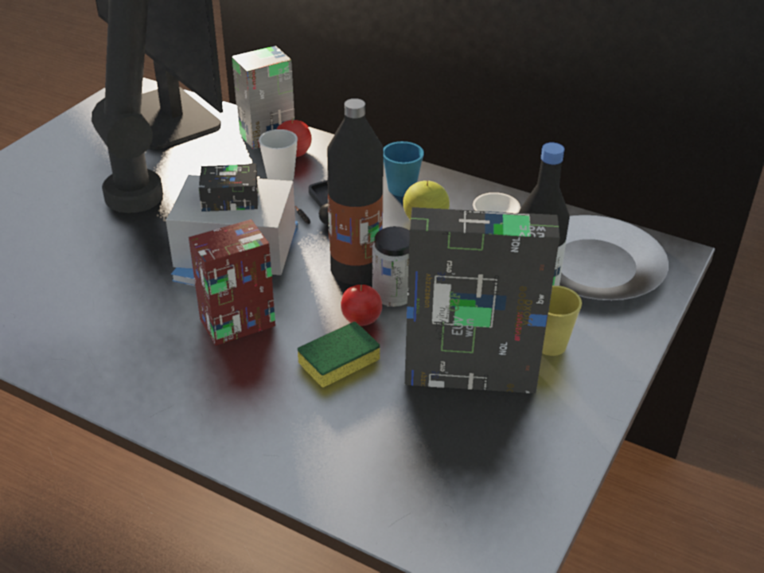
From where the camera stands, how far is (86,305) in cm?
157.7

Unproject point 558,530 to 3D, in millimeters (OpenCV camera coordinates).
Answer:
(223, 309, 1243)

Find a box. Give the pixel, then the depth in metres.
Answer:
(263, 92), 1.890 metres

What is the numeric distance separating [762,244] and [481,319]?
7.294 ft

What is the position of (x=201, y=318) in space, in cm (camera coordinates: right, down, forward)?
(-28.2, 5.0, 153.7)

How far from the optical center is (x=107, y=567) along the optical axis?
226.1 centimetres

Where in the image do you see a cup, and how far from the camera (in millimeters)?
(278, 153), 1802 millimeters

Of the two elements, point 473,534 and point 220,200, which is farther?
point 220,200

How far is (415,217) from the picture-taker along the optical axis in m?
1.28

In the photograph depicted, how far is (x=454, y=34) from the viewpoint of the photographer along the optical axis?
215.4 cm

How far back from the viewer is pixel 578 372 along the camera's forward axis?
1466mm

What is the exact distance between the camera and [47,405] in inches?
55.92

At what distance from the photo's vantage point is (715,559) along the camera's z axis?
229.4 cm

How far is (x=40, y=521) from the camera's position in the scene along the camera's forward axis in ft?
7.74

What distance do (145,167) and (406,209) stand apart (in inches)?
18.82

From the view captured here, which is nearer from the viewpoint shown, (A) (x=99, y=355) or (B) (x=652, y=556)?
(A) (x=99, y=355)

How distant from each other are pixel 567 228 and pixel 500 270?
0.20 meters

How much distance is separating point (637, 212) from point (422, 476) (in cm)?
108.8
